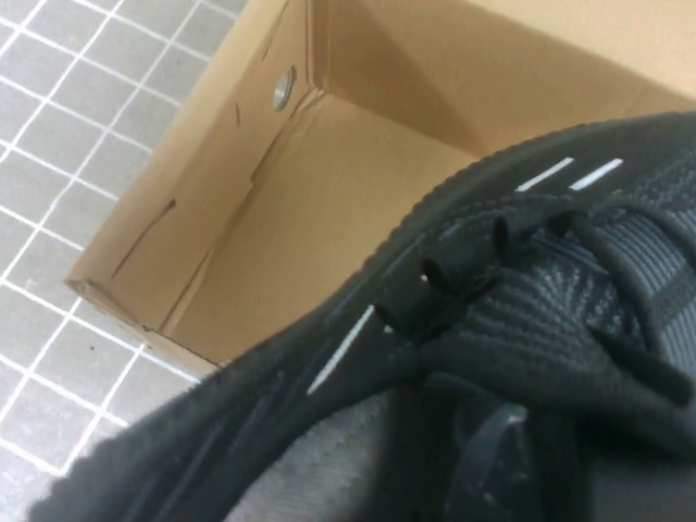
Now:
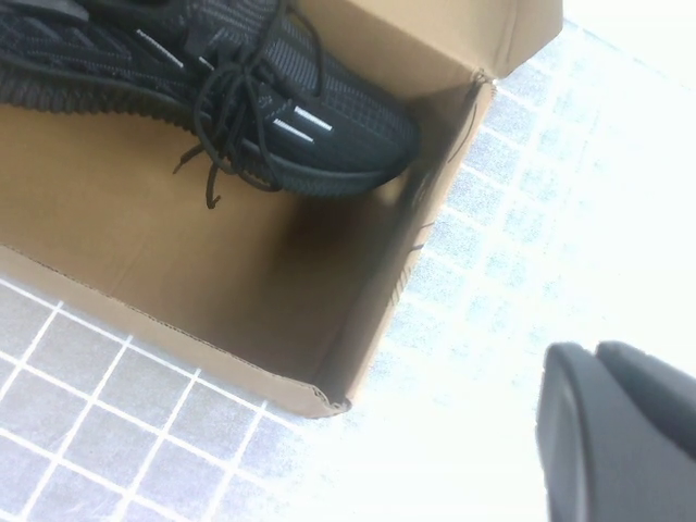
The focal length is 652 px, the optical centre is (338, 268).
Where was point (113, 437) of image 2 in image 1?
out of view
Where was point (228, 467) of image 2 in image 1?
out of view
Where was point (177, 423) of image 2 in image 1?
out of view
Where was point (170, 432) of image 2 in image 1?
out of view
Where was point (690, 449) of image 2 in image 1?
on the gripper
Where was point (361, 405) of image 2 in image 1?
out of view
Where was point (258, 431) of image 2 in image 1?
out of view
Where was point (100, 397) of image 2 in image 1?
out of view
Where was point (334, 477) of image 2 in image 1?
out of view
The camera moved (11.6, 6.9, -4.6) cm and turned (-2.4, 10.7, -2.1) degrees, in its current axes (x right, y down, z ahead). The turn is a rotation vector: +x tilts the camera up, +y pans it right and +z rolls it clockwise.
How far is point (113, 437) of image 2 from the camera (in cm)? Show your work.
In image 1: out of view, so can't triangulate
Estimated depth: about 40.5 cm
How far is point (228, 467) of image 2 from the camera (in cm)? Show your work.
In image 1: out of view, so can't triangulate
Estimated depth: about 41.4 cm
